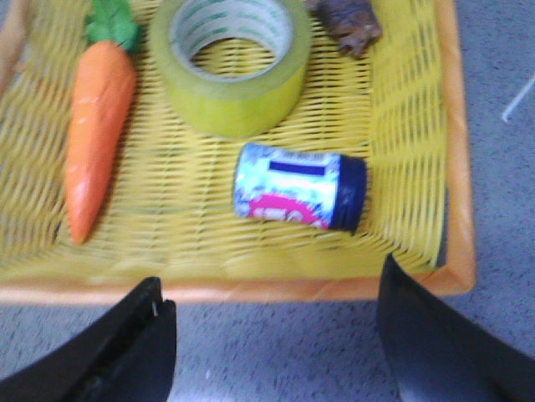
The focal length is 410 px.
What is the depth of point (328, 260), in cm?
24.5
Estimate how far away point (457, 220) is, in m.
0.224
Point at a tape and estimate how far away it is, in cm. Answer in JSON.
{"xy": [232, 62], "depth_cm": 34.0}
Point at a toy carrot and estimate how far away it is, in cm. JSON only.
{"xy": [95, 126], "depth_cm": 28.4}
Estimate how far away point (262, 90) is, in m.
0.268
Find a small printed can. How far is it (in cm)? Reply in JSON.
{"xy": [299, 186], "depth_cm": 24.3}
